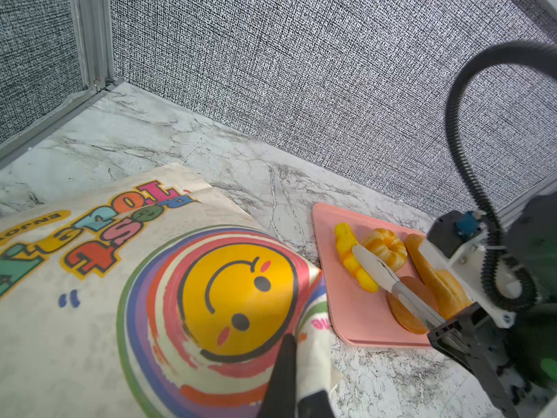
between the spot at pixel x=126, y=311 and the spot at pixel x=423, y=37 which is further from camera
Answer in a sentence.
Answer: That would be the spot at pixel x=423, y=37.
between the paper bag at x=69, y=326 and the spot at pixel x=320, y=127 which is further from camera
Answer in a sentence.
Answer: That would be the spot at pixel x=320, y=127.
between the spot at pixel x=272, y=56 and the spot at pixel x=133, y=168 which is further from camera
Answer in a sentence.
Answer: That would be the spot at pixel x=272, y=56.
